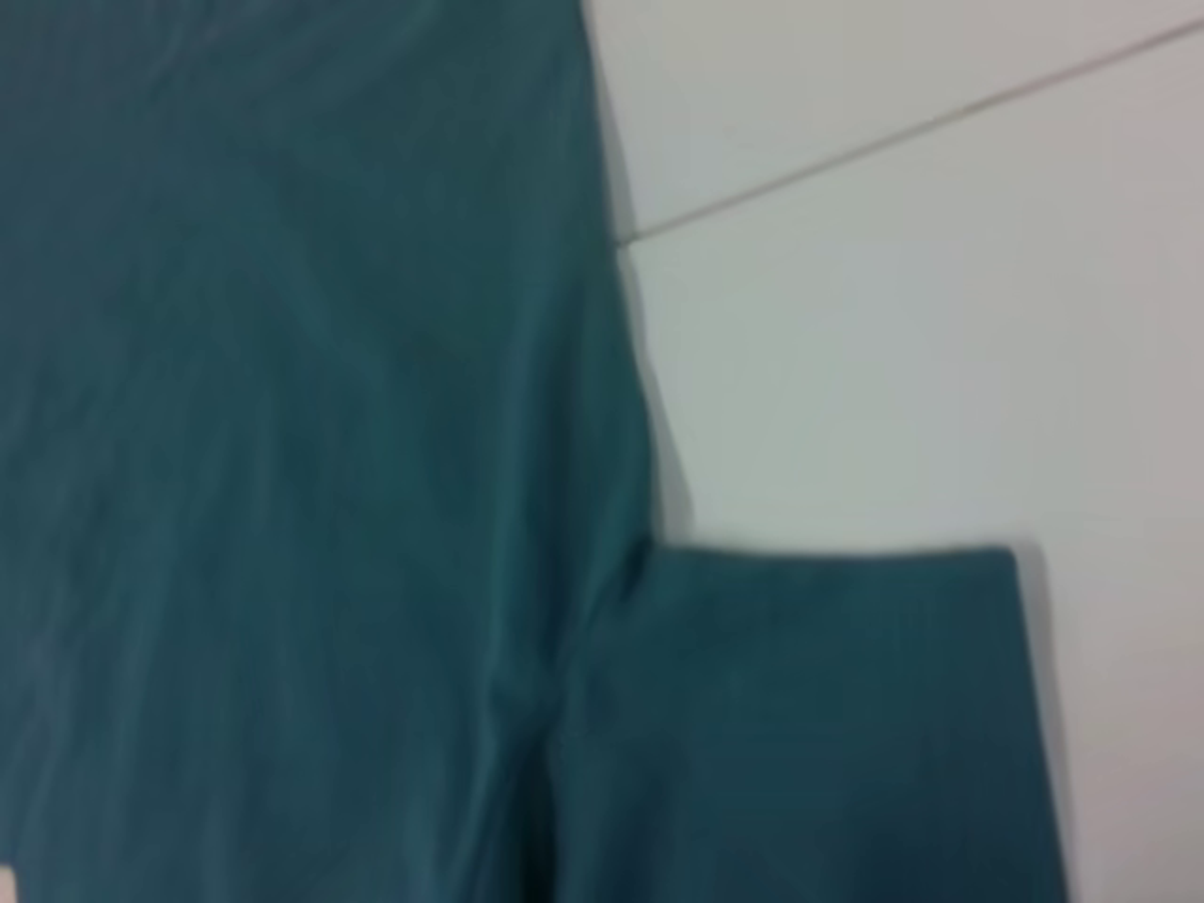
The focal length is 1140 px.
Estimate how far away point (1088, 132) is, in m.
0.274
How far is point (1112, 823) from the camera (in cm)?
20.3
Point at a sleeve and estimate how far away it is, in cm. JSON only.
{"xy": [811, 736], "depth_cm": 22.8}
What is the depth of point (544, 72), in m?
0.362
